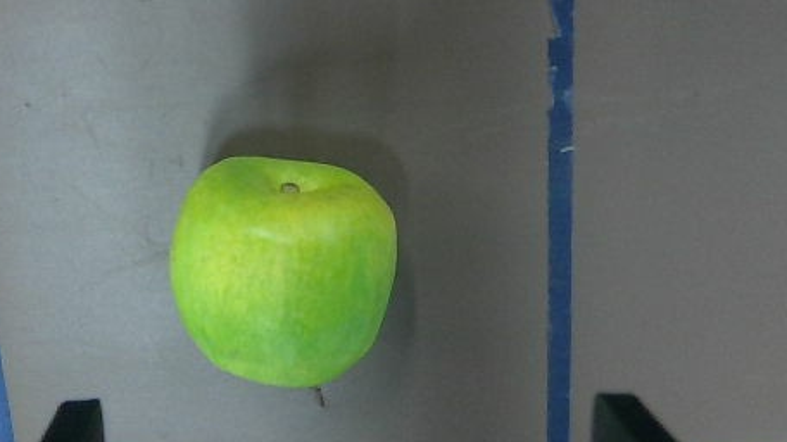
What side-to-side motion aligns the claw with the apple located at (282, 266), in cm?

Left 1.2 centimeters.

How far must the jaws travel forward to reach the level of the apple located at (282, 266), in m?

0.088 meters.

